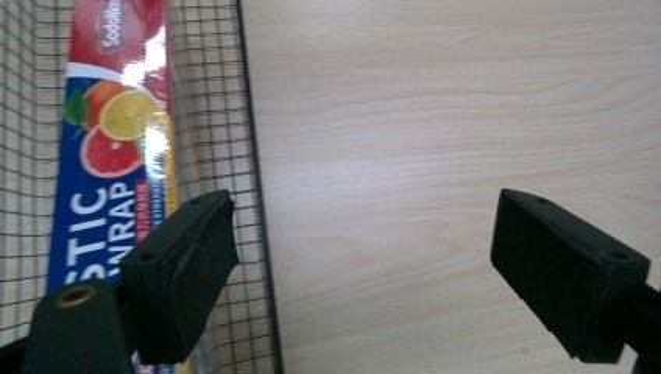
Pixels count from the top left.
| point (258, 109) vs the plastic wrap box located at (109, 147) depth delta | 0.107 m |
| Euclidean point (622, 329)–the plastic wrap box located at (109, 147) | 0.191 m |
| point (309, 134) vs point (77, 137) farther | point (309, 134) |
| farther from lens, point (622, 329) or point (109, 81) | point (109, 81) |
